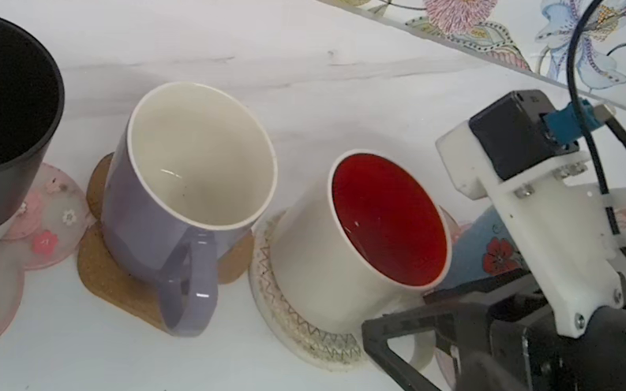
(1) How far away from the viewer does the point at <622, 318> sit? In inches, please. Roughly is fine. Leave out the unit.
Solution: 10
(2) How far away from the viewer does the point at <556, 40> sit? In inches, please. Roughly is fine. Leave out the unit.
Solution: 30
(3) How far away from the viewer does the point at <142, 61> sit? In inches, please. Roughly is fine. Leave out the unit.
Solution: 16
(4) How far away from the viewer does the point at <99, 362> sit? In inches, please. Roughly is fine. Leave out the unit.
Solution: 12
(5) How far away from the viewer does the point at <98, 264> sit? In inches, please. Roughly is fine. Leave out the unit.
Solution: 12
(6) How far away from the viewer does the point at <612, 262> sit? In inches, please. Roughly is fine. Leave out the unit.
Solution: 11
